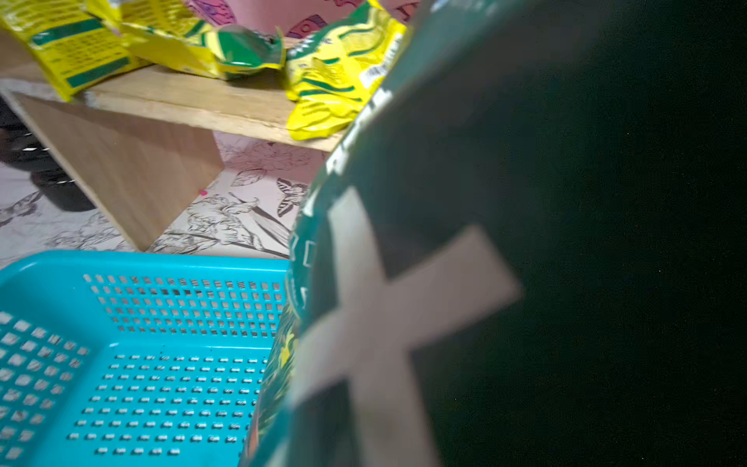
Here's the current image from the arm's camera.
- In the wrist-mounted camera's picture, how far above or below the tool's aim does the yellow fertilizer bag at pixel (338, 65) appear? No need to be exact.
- 102 millimeters up.
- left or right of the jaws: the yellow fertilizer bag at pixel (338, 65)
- Left.
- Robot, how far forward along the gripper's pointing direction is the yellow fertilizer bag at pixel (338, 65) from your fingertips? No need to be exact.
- 159 millimeters.
